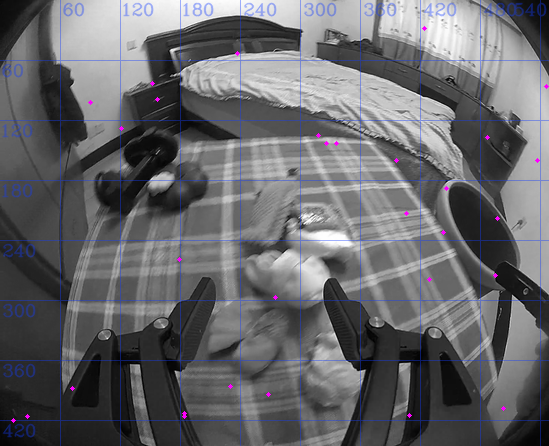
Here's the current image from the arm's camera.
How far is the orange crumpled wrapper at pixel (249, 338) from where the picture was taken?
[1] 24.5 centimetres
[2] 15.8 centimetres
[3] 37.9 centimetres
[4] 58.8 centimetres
2
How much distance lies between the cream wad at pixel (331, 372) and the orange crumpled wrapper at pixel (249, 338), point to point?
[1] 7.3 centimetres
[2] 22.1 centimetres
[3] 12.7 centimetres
1
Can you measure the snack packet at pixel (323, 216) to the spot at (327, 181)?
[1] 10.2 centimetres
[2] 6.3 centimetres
1
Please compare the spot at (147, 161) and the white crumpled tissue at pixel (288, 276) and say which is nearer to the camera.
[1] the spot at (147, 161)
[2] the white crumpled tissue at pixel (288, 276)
2
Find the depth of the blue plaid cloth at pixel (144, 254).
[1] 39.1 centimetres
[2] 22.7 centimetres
2
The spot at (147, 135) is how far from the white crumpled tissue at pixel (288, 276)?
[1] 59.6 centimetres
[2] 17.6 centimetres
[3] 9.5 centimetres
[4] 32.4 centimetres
4
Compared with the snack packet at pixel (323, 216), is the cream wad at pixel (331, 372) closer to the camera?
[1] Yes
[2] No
1
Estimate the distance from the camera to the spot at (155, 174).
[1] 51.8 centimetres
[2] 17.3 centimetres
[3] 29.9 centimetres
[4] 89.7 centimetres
3
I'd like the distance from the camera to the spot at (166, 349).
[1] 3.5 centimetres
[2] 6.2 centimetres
2
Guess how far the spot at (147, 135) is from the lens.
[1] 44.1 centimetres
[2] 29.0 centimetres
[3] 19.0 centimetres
2
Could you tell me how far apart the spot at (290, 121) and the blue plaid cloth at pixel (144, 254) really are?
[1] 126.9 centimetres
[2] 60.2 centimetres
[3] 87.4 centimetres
3
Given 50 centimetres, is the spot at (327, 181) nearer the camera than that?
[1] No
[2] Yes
2
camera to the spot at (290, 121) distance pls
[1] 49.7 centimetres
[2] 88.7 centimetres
2
